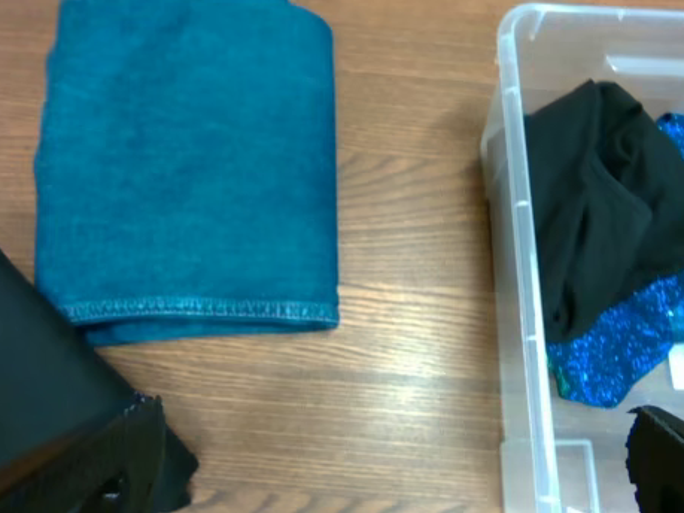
[request] Compute the distance along the gripper's forward axis from the finger tips to the blue denim cloth at <185, 163>. Report lengths in mm.
[reply] Something like 279 millimetres.
[request] Should you shift left or right to be lined up with the blue denim cloth at <185, 163>?
[reply] I'm going with left.
